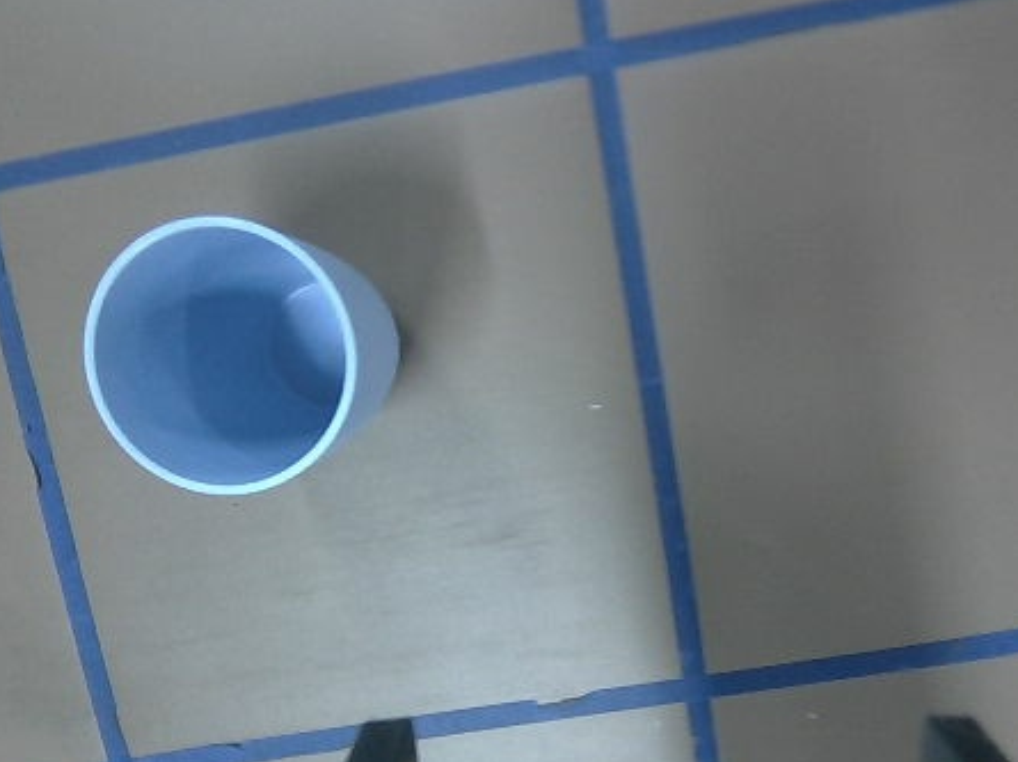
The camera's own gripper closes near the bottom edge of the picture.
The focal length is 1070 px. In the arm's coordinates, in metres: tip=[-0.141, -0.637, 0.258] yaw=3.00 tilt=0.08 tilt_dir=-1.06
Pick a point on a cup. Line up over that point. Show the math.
Cup: at (241, 346)
Spot straight below the gripper: (670, 503)
Offset right in the picture ≈ -0.158 m
Offset up in the picture ≈ 0.062 m
Picture right, in the arm's axes = (cos(yaw), sin(yaw)) = (cos(3.00), sin(3.00)) = (-0.990, 0.141)
Picture up, in the arm's axes = (-sin(yaw), cos(yaw)) = (-0.141, -0.990)
Move = offset right × picture right + offset up × picture up = -0.158 × (-0.990, 0.141) + 0.062 × (-0.141, -0.990) = (0.148, -0.084) m
New position = tip + move = (-0.141, -0.637) + (0.148, -0.084) = (0.007, -0.721) m
Length of the move = √(0.148² + (-0.084)²) = 0.170 m
Lined up before moving (within 0.02 m)? 0.170 ≥ 0.02, so no
